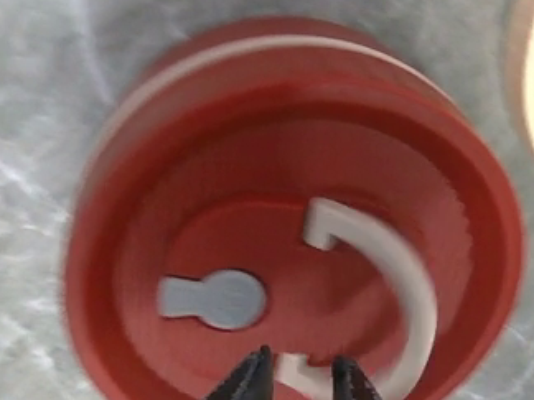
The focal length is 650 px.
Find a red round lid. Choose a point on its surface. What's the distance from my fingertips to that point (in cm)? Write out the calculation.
Where the fingertips would meet: at (301, 369), depth ≈ 14.9 cm
Red round lid: at (290, 196), depth ≈ 14.7 cm
Forward = object depth − fingertip depth = 14.7 − 14.9 = -0.2 cm
Right of the fingertips ≈ -0.2 cm
Down from the fingertips ≈ -3.9 cm
Distance = √(forward² + right² + down²) = √((-0.2)² + (-0.2)² + (-3.9)²) = 3.9 cm
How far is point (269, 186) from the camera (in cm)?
14.6
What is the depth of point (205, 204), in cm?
14.5
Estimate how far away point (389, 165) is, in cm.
15.1
